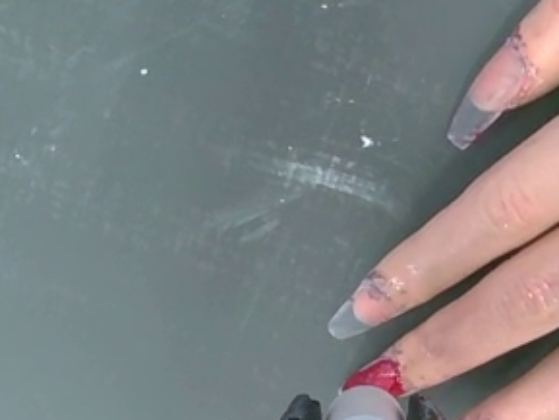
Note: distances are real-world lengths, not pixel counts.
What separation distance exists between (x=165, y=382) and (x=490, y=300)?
0.299 feet

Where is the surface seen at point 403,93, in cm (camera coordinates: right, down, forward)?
(2.9, -2.6, 17.7)

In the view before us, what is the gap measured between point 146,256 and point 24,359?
0.046 meters

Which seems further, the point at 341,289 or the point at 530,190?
the point at 341,289

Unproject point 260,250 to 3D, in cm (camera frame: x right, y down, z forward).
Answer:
(-0.4, 1.0, 19.0)

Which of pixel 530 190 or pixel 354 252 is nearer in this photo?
pixel 530 190

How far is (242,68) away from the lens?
18.5 centimetres

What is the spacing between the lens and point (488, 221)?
152 mm

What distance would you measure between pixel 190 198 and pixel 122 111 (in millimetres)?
26

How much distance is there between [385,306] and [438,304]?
0.018 metres

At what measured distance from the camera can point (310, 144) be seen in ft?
0.601

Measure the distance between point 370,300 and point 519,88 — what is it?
0.185 feet

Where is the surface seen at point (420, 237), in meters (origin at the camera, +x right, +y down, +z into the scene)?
(0.031, 0.006, 0.163)

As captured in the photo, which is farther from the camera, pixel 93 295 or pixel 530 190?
pixel 93 295

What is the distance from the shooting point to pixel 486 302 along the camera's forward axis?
15.5 cm

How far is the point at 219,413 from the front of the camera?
199 millimetres

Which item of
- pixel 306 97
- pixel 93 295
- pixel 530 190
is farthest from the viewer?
pixel 93 295

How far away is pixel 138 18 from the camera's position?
0.620 feet

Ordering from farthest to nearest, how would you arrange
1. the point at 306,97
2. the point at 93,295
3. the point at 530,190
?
the point at 93,295
the point at 306,97
the point at 530,190

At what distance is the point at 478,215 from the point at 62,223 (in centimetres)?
10.6

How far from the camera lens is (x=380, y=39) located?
0.176m

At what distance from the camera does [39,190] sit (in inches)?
7.92

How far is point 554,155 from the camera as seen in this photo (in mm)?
144
